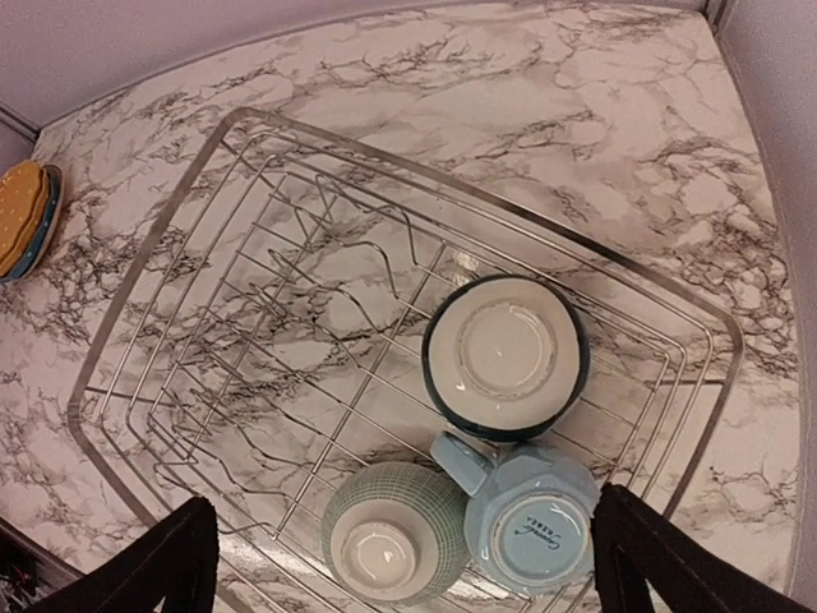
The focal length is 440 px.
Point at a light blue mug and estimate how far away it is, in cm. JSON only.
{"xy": [534, 517], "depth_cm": 17.9}
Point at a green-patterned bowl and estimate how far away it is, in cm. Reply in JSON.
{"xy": [389, 530], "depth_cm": 23.7}
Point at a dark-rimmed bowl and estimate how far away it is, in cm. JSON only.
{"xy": [506, 358], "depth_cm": 24.3}
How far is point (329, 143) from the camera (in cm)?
42.0
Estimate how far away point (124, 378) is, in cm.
41.6
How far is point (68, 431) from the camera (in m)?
0.423
